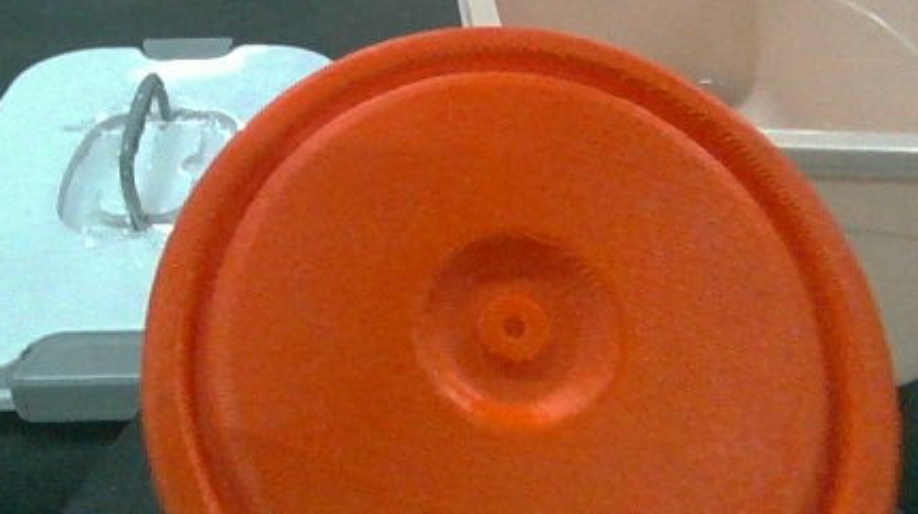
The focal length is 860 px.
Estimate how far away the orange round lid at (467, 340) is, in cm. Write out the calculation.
True size ≈ 5.4 cm
Edges: (146, 340), (882, 340)
Size in the image = 882 - 146 = 736 px
Depth = focal length * true size / size in the image = 860 * 5.4 / 736 = 6.3 cm
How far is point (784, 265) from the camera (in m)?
0.062
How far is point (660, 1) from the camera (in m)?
0.569
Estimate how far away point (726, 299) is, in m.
0.063
